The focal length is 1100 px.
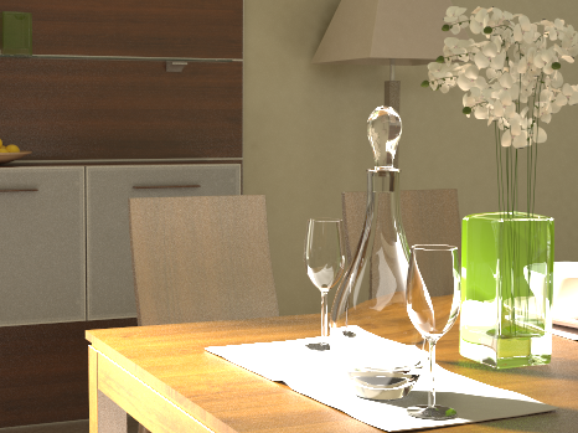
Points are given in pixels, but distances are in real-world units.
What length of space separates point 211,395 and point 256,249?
1085 millimetres

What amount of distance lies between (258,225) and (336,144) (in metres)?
2.13

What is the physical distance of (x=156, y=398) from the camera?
1.77 metres

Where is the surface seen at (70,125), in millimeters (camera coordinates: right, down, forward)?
(-855, -354, 4248)

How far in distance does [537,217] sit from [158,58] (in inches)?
98.5

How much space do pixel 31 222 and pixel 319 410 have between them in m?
2.50

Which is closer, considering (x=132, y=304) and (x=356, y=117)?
(x=132, y=304)

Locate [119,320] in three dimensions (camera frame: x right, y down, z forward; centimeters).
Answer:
(-68, 42, 440)

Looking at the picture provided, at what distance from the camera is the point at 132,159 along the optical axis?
14.3ft

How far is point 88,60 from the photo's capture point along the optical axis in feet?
13.4

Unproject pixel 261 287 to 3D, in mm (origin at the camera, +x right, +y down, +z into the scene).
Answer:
(-69, 173, 2695)

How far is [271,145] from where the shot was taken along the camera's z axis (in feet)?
15.3

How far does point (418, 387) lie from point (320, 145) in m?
3.12

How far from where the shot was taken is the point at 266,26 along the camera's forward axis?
15.2ft

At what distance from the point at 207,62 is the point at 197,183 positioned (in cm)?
51

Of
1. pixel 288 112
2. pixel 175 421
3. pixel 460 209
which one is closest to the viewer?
pixel 175 421

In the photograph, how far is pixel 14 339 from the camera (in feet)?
13.8

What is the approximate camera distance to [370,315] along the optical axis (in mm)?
1576

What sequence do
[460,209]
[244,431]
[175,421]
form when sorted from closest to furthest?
[244,431], [175,421], [460,209]

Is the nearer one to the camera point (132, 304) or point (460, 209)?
point (132, 304)

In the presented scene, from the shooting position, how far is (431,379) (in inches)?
60.8

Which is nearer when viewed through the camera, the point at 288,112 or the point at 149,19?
the point at 149,19

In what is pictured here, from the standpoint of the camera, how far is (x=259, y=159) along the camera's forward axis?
15.3 feet
